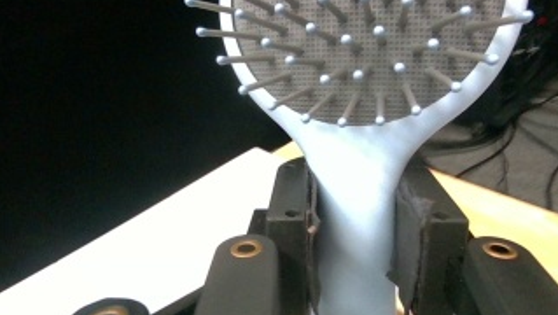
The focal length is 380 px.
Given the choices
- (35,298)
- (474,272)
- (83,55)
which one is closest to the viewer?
(474,272)

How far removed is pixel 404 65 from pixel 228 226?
1.046 ft

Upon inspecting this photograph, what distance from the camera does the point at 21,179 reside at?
71.0 centimetres

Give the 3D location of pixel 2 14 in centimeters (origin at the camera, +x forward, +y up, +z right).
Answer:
(64.4, 22.4, -43.2)

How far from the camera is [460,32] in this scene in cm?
7.6

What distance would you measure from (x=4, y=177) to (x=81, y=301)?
1.566 ft

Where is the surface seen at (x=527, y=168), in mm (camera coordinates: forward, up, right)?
(1289, -40, 894)

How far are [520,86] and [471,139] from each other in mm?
301

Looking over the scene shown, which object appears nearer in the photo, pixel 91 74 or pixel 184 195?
pixel 184 195

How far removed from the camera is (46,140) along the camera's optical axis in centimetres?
71.7

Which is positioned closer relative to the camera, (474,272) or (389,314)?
(474,272)

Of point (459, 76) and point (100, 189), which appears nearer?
point (459, 76)

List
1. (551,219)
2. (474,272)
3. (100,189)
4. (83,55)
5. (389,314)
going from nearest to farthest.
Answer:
1. (474,272)
2. (389,314)
3. (551,219)
4. (83,55)
5. (100,189)

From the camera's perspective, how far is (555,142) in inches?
53.87

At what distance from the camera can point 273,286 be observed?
0.194ft

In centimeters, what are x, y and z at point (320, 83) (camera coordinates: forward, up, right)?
(8.1, 1.6, 0.9)

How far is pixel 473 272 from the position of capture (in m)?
0.062

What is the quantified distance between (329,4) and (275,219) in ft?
0.143

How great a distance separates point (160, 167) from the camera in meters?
0.845

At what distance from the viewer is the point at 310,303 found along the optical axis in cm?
7.8

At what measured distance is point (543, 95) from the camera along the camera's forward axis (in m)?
1.662

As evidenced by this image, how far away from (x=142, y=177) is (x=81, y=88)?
210 mm

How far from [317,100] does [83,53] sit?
2.447 ft
